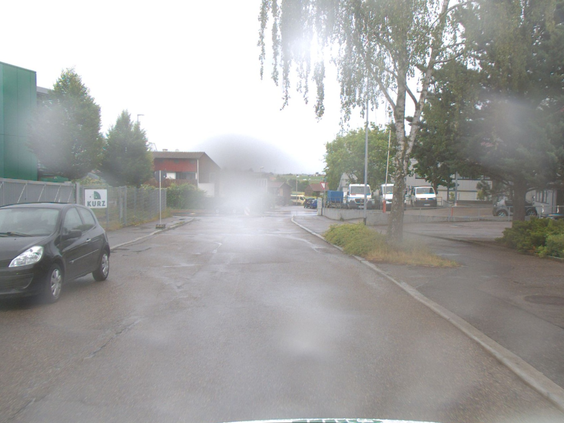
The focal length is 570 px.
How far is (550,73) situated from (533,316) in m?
11.3

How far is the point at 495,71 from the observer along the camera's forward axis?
15.2m

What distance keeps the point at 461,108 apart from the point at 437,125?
3438 millimetres

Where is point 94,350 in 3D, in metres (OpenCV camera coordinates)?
(-1.98, 1.40, 6.14)

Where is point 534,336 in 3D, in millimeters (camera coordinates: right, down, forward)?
(2842, 1346, 6293)

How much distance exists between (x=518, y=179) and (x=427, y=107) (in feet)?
10.8

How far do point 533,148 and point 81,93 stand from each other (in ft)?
88.8

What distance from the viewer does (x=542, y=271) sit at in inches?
440

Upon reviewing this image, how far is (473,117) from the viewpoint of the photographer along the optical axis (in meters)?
15.9

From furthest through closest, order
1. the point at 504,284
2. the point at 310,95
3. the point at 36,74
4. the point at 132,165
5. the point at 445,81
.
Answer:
1. the point at 132,165
2. the point at 36,74
3. the point at 310,95
4. the point at 445,81
5. the point at 504,284

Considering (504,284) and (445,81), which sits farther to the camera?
(445,81)

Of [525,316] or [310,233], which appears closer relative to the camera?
[525,316]

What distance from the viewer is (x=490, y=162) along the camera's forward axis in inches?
672

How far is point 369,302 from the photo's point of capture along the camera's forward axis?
8734mm

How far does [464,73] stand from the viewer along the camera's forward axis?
16.2 meters

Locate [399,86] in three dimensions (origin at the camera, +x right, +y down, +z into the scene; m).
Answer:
(2.91, -2.95, 13.97)

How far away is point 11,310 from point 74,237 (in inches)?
59.9

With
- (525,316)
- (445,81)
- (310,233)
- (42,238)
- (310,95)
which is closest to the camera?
(525,316)

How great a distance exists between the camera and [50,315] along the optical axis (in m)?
7.98

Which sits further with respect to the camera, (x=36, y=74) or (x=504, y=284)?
(x=36, y=74)

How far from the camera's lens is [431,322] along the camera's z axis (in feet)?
24.3

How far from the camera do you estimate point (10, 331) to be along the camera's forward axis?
705 centimetres

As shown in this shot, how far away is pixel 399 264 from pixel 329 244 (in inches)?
275
